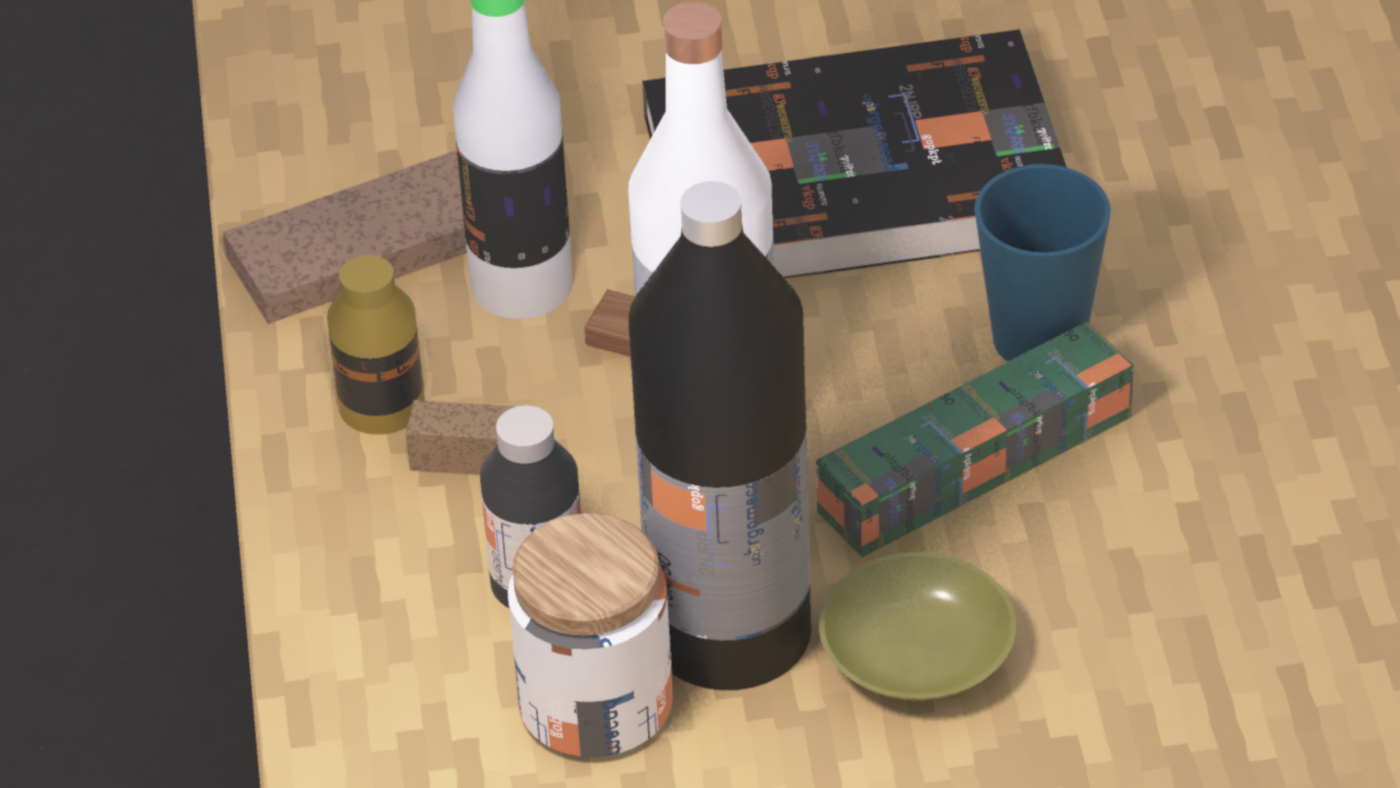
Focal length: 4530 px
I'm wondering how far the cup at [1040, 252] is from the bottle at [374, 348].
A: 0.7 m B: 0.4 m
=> B
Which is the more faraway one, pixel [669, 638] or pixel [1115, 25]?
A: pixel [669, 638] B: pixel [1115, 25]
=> B
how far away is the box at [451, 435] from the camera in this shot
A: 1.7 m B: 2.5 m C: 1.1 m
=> B
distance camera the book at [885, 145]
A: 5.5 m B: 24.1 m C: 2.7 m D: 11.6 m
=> C
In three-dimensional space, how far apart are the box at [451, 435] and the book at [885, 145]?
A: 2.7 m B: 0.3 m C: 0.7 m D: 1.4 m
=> B
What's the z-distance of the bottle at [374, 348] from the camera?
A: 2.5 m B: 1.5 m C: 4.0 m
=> A
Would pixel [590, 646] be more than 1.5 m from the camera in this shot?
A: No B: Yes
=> B
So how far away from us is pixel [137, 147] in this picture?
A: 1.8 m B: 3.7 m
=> B
